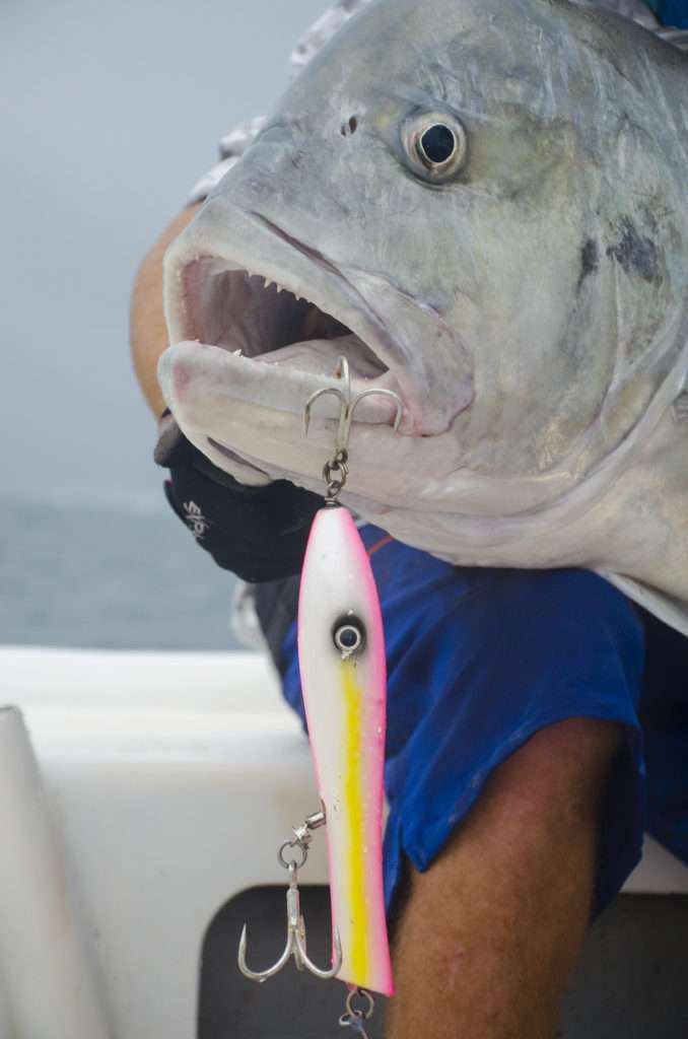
Measured end to end, the pink and white popper lure near [343, 737] is approximately 253mm.
Between the black glove near [235, 513] and the pink and white popper lure near [343, 737], the distance is 215mm.
In camera coordinates, the pink and white popper lure near [343, 737] has a depth of 691mm.
